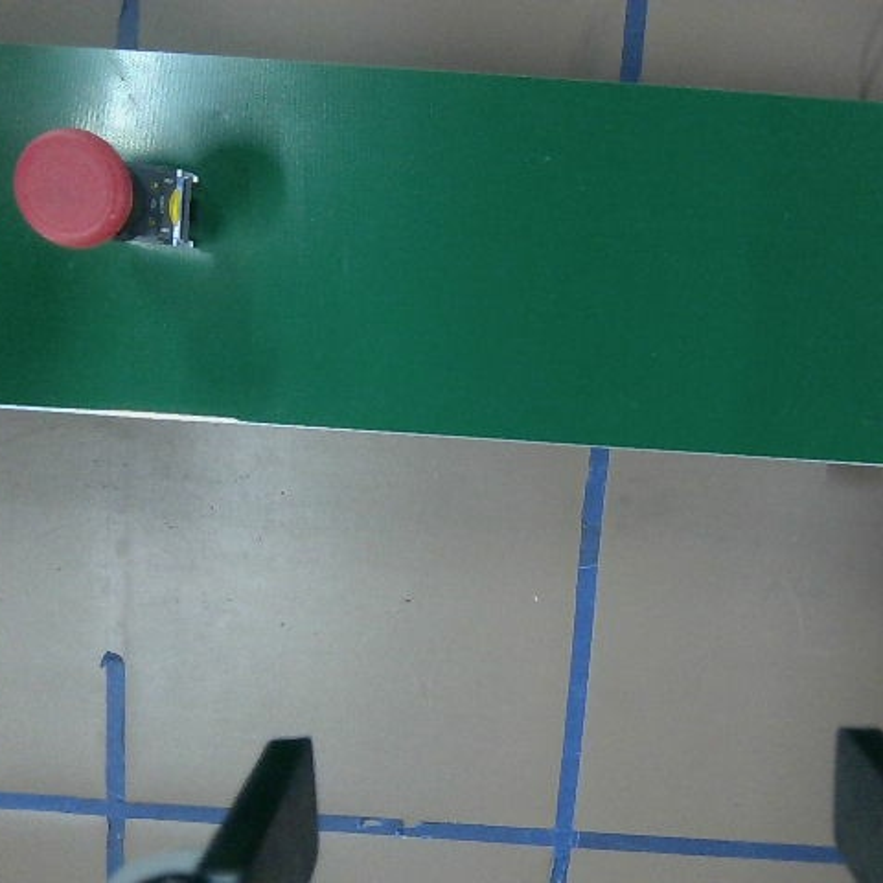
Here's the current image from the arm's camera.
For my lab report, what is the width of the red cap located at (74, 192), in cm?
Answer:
I'd say 3.7 cm.
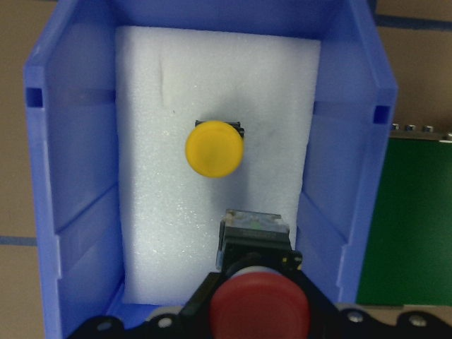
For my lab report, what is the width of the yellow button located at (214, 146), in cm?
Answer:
I'd say 3.7 cm.
